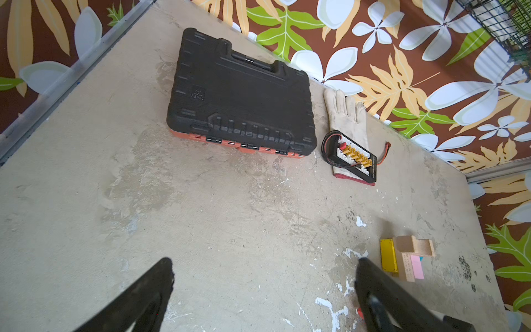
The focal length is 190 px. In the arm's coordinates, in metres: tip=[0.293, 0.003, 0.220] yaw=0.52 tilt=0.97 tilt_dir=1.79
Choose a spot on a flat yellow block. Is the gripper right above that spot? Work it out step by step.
Flat yellow block: pixel (389, 255)
Going straight down, the gripper lands at: (204, 263)
Offset right in the image ≈ 0.370 m
Offset up in the image ≈ 0.008 m
Image right, in the arm's axes = (cos(yaw), sin(yaw)) = (cos(0.52), sin(0.52)) = (0.868, 0.497)
Image up, in the arm's axes = (-sin(yaw), cos(yaw)) = (-0.497, 0.868)
Move = offset right * image right + offset up * image up = 0.370 * (0.868, 0.497) + 0.008 * (-0.497, 0.868) = (0.317, 0.191) m
Goal = tip + move = (0.293, 0.003) + (0.317, 0.191) = (0.610, 0.194) m
Length of the move = sqrt(0.317^2 + 0.191^2) = 0.370 m
Lined up (within 0.02 m)? 0.370 >= 0.02, so no
